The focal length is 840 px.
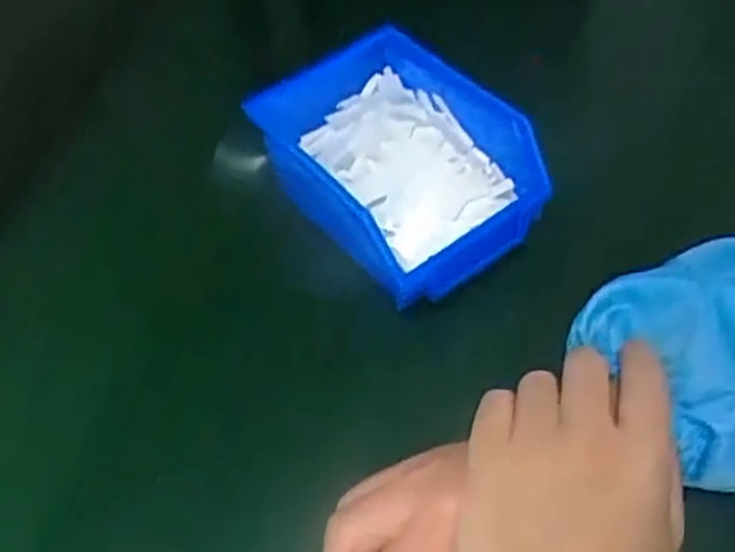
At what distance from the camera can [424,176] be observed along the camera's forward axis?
1.480 ft

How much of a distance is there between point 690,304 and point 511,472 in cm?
11.4

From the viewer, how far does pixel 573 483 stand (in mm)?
311

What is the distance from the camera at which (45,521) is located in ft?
2.542

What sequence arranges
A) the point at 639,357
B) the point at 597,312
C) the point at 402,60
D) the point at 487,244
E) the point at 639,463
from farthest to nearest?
the point at 402,60 > the point at 487,244 > the point at 597,312 > the point at 639,357 > the point at 639,463

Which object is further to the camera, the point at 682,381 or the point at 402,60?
the point at 402,60

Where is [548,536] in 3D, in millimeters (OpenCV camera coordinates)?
(67, 97, 311)

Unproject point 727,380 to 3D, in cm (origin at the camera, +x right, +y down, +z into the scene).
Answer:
(14.6, 4.3, 34.2)

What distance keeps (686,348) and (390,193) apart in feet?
0.563

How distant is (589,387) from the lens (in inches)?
13.24

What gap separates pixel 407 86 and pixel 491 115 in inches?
2.44

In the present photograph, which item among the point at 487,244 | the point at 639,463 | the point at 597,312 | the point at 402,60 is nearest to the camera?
the point at 639,463

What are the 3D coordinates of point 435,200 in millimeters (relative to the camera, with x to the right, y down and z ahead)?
(36, -41, 450)

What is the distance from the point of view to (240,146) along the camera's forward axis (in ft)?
1.771

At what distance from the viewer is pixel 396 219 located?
1.465 feet

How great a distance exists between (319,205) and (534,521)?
0.225 metres

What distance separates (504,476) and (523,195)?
0.187 metres

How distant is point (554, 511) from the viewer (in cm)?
31.0

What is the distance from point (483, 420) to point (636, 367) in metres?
0.070

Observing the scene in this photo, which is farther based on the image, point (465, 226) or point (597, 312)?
point (465, 226)

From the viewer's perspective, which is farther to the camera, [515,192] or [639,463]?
[515,192]

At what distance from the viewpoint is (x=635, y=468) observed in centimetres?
31.4

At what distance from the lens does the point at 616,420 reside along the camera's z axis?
32.5 centimetres
